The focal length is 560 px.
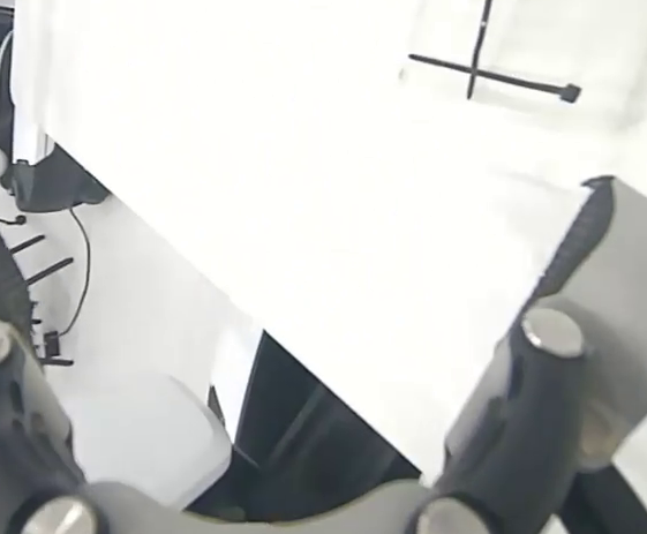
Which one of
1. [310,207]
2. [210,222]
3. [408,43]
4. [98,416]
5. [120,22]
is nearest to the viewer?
[408,43]

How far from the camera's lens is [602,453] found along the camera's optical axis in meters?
0.080

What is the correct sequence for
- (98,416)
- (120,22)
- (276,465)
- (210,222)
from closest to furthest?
1. (210,222)
2. (120,22)
3. (98,416)
4. (276,465)

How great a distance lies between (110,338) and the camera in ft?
7.443

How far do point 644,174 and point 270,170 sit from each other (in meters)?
0.184

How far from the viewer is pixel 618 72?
0.555ft

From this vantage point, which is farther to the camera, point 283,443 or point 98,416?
point 283,443

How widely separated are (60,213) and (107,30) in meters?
2.323

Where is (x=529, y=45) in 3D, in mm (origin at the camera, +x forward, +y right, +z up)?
(186, 75, 81)

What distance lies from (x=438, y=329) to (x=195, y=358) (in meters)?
1.616

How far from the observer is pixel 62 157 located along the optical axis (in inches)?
70.14

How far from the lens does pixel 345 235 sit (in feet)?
0.863

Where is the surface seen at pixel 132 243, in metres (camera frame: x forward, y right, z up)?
(1.953, -0.733, 0.100)

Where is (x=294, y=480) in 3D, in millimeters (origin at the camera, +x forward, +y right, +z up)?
(878, -48, -327)

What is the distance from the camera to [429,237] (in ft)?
0.753

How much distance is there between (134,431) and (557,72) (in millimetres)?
471

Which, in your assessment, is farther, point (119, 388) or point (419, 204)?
point (119, 388)

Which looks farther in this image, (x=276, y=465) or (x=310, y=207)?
(x=276, y=465)

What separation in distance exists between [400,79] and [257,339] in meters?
0.668

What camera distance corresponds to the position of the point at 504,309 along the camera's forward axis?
0.210 meters

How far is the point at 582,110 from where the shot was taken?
179mm

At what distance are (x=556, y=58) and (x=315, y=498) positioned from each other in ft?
2.614

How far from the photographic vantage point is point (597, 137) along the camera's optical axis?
0.177 metres
